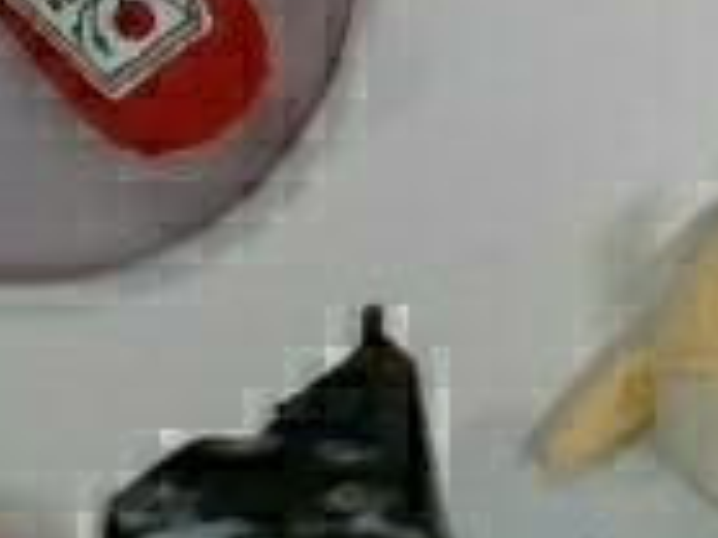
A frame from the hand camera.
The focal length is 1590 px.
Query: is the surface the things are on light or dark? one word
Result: light
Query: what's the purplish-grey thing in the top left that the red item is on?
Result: it looks like a plate.
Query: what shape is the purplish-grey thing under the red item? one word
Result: round
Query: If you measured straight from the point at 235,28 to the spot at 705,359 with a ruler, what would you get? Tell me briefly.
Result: Best guess: 19.8 cm.
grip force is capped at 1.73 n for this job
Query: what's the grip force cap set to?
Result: 1.73 n
